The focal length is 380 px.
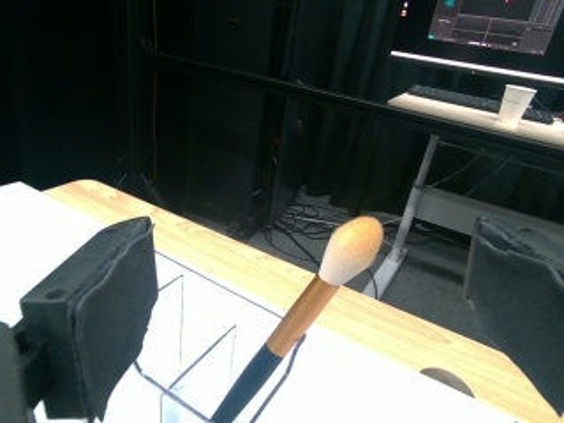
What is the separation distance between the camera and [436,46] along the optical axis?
4.550 ft

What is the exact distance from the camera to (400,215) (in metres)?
2.097

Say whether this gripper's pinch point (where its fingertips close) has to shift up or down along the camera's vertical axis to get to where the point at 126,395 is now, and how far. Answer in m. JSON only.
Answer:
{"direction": "down", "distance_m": 0.113}

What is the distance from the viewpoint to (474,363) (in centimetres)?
36.3

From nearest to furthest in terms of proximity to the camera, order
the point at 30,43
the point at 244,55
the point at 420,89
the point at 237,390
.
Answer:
the point at 237,390, the point at 30,43, the point at 420,89, the point at 244,55

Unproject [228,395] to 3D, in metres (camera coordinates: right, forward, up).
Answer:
(-0.028, 0.197, -0.096)

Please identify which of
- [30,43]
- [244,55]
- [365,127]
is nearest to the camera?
[30,43]

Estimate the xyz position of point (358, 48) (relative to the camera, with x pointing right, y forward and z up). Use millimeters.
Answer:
(373, 1864, 794)

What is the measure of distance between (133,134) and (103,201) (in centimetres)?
91.9

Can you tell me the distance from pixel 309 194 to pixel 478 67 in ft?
3.784

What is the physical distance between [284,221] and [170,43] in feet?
3.365

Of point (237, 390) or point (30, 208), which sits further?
point (30, 208)

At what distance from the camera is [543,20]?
122.3cm

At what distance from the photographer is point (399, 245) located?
1.727m

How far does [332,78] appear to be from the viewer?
1.943 metres

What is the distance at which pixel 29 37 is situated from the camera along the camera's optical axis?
1047mm

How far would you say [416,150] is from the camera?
6.311 ft

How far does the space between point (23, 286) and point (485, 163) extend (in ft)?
5.686

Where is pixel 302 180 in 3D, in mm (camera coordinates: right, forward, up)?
(115, 2186, 176)

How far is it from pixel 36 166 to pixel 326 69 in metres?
1.356

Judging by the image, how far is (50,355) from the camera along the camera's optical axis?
6.1 centimetres

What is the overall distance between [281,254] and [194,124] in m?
0.681

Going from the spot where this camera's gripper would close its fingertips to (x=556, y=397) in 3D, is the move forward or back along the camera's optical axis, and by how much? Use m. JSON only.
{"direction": "back", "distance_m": 0.042}

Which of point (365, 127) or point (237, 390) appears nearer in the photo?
point (237, 390)

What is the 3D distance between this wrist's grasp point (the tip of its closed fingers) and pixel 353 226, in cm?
6.8

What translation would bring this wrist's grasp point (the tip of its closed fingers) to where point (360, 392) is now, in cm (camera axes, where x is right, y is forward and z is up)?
(5.3, 17.7, -12.8)

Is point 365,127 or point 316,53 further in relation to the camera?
point 365,127
